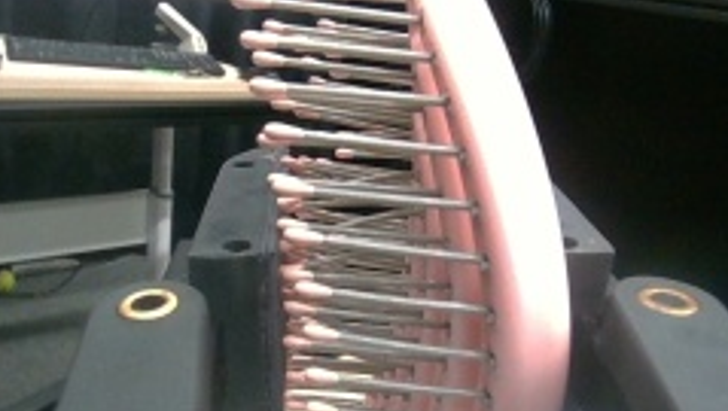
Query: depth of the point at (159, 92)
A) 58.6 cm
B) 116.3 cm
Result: B
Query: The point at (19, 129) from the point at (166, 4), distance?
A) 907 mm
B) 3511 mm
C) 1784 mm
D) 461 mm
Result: A
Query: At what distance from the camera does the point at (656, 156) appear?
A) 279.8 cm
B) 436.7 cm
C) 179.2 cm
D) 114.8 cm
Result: D
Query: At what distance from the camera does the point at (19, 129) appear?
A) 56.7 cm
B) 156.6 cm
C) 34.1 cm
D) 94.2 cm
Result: D
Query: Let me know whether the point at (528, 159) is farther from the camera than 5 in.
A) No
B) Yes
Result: A
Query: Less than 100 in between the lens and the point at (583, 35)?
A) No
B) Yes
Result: B
